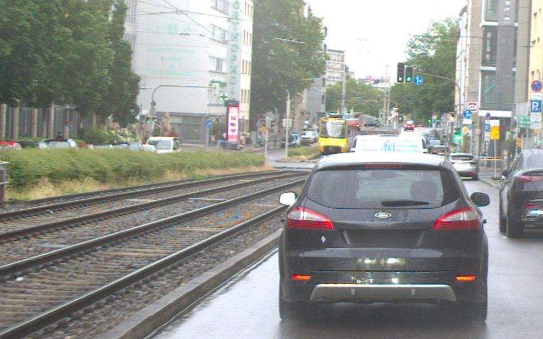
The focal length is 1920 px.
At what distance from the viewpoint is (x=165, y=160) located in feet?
212

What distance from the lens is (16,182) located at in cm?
4159

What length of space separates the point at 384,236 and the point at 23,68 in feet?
215

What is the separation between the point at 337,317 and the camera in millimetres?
15538

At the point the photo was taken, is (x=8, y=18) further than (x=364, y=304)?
Yes

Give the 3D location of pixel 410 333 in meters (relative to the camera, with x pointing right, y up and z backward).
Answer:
(1.12, -1.31, -15.50)

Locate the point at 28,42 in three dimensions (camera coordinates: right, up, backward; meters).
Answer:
(-8.63, 4.48, -68.85)

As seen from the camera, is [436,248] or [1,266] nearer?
[436,248]

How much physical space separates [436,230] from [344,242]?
743 millimetres

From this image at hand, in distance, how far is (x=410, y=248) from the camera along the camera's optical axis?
1540cm

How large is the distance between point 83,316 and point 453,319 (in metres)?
3.38

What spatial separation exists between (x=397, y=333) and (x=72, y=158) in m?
33.7

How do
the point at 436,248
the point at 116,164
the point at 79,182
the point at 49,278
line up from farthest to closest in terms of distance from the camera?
the point at 116,164, the point at 79,182, the point at 49,278, the point at 436,248

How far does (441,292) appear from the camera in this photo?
50.7ft

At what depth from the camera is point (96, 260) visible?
983 inches

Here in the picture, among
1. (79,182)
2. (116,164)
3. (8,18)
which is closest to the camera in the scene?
(79,182)

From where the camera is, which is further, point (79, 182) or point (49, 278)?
point (79, 182)

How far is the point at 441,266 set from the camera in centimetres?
1543

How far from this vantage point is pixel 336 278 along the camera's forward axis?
1547 cm

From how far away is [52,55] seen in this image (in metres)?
80.3

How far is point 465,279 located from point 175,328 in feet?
8.02

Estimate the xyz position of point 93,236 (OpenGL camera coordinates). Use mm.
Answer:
(-2709, -1011, -29453)

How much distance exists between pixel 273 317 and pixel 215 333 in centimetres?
50
